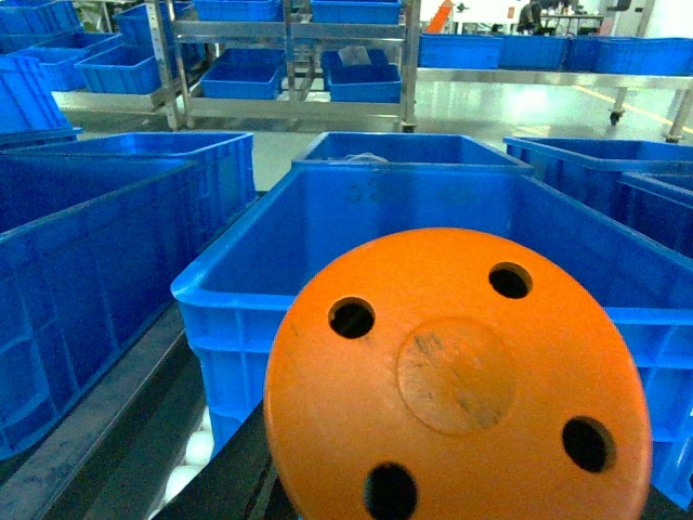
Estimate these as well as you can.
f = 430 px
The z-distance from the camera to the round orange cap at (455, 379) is 0.068 m.
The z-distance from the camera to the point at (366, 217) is 0.627 m.
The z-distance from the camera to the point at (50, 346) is 0.352 m.
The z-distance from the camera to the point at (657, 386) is 0.235 m.
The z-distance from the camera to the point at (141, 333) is 0.491 m.
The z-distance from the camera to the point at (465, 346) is 0.071 m.
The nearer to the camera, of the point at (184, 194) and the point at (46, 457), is the point at (46, 457).
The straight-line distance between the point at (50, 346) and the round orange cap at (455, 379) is 0.389 m.
